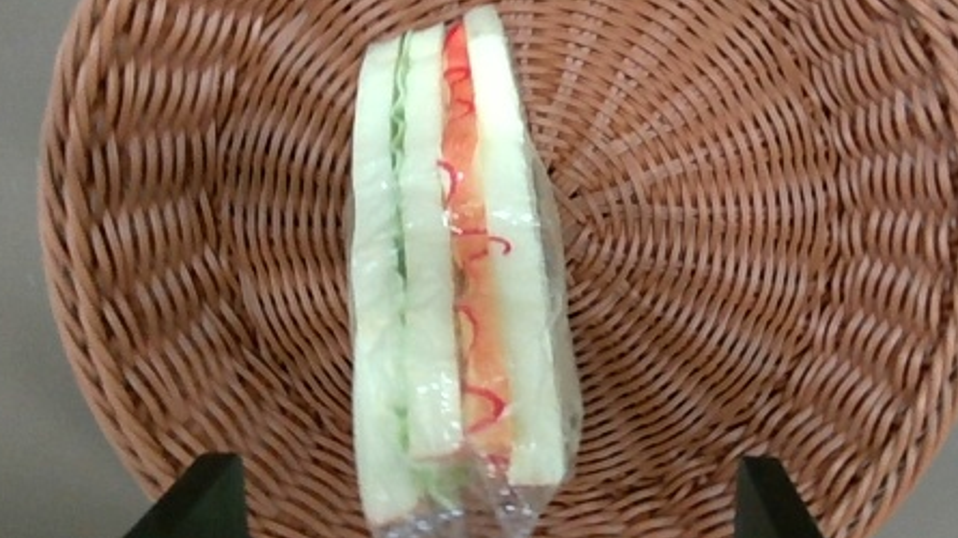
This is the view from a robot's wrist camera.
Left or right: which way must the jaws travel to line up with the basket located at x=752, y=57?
Right.
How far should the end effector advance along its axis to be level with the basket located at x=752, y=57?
13.3 centimetres.
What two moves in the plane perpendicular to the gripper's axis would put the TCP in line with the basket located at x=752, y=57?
Right by 7.8 centimetres, up by 8.1 centimetres.
